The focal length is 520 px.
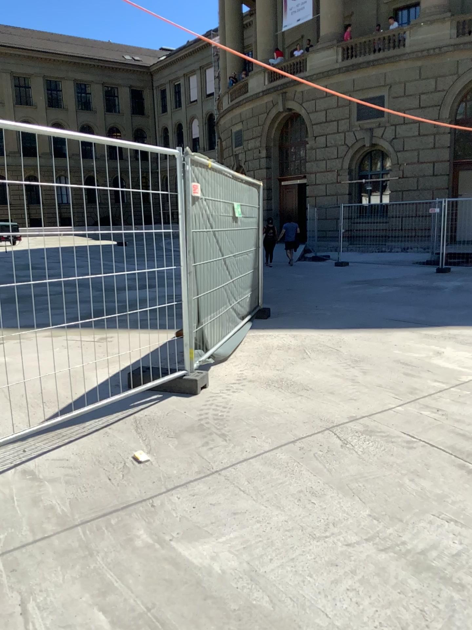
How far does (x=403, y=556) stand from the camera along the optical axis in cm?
225

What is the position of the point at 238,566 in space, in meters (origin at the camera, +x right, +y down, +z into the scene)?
(0.01, 1.07, 2.21)

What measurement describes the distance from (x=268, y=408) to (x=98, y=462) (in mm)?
1377

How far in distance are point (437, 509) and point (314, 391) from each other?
1.85 m

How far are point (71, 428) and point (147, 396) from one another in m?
0.72

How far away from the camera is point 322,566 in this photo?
86.5 inches

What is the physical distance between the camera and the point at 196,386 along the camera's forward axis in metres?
4.49

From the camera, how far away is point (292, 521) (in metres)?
2.52

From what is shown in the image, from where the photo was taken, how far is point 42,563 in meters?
2.25

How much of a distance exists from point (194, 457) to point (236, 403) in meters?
0.96

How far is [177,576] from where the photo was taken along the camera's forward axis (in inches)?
84.9

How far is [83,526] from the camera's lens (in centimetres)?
251

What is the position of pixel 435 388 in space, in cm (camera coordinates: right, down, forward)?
(167, 64, 440)

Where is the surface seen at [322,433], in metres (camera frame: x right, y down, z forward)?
(0.57, 0.81, 3.52)

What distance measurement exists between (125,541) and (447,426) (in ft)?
7.73

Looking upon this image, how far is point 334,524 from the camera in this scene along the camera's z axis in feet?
8.16

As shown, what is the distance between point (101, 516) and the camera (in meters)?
2.59
